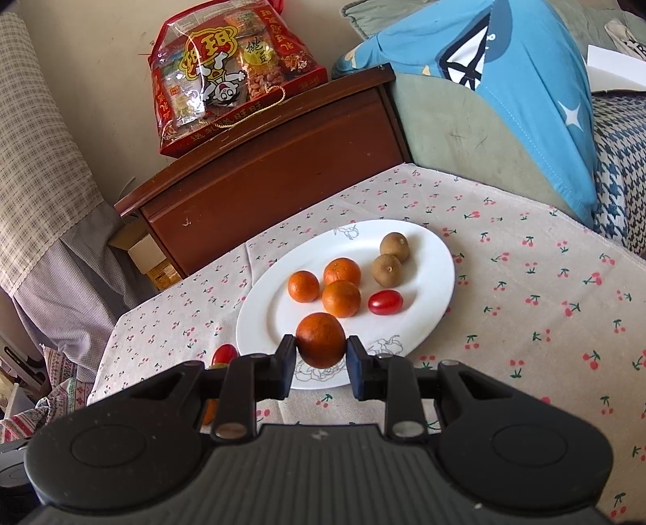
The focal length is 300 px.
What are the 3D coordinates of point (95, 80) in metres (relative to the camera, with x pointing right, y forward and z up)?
(-0.657, 0.556, 0.562)

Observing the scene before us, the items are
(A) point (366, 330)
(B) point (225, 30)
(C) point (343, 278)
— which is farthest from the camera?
(B) point (225, 30)

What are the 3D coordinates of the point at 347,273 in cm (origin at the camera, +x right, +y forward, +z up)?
(2.4, 25.6, -0.1)

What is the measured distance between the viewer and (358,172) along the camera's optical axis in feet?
1.528

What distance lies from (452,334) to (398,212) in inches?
7.73

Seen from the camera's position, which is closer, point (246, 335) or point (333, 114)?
point (246, 335)

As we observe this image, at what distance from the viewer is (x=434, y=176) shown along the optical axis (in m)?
0.379

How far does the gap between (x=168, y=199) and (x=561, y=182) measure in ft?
1.673

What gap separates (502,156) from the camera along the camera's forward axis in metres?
0.251

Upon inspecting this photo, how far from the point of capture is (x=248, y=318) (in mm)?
283

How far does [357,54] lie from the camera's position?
17.52 inches

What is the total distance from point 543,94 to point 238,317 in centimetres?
34.4

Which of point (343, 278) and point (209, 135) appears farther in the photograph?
point (209, 135)

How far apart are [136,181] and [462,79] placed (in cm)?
87.4

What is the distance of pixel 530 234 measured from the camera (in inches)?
8.54

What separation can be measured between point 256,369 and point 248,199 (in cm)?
39.8

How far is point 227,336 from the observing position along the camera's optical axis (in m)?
0.295

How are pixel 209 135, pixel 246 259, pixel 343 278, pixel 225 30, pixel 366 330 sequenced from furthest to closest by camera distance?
pixel 209 135 → pixel 225 30 → pixel 246 259 → pixel 343 278 → pixel 366 330

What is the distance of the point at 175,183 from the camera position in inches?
16.33

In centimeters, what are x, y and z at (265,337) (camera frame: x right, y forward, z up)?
(-4.8, 25.8, -5.8)

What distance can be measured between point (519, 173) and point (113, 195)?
38.86 inches

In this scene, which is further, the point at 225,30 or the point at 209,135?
the point at 209,135

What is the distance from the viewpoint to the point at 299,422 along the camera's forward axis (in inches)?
7.28
